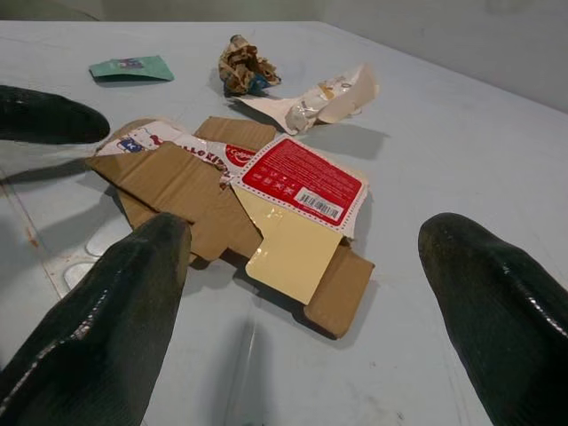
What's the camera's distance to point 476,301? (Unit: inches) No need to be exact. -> roughly 3 inches
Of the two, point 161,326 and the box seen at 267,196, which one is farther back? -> the box seen at 267,196
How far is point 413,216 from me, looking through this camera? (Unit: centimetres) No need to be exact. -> roughly 29 centimetres
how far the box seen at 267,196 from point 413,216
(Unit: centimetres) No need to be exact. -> roughly 13 centimetres
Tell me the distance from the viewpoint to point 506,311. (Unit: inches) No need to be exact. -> roughly 3 inches
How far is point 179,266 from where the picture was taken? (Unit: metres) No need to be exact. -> roughly 0.09 metres
